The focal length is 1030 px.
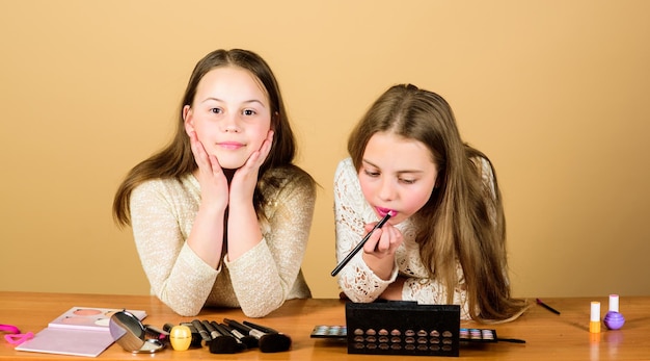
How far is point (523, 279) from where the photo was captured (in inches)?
152

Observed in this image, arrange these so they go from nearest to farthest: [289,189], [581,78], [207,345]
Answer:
[207,345] < [289,189] < [581,78]

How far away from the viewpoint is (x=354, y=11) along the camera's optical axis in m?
3.69

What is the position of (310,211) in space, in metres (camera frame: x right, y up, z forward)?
(-0.03, -0.08, 2.47)

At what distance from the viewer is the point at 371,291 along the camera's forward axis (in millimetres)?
2326

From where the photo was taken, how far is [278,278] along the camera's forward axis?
2328 millimetres

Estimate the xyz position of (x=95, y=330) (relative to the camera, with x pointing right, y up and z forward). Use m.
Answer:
(-0.49, -0.32, 2.17)

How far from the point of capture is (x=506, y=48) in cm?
365

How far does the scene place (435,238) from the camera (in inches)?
90.5

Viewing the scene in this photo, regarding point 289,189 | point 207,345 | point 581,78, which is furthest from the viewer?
point 581,78

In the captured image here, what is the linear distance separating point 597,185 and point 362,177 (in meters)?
1.80

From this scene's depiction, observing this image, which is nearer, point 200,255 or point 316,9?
point 200,255

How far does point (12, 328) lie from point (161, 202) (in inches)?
17.6

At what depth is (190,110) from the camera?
239cm

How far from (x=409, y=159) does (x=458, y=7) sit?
1.61 meters

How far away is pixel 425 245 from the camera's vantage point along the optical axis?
2340mm

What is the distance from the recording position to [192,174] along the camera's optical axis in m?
2.48

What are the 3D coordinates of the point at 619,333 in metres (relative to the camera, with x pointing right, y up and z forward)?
(0.63, -0.32, 2.18)

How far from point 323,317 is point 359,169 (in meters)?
0.34

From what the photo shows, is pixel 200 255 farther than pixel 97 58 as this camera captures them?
No

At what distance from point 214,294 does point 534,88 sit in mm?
1746

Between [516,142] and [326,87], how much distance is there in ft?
2.36

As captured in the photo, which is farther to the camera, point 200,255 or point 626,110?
point 626,110
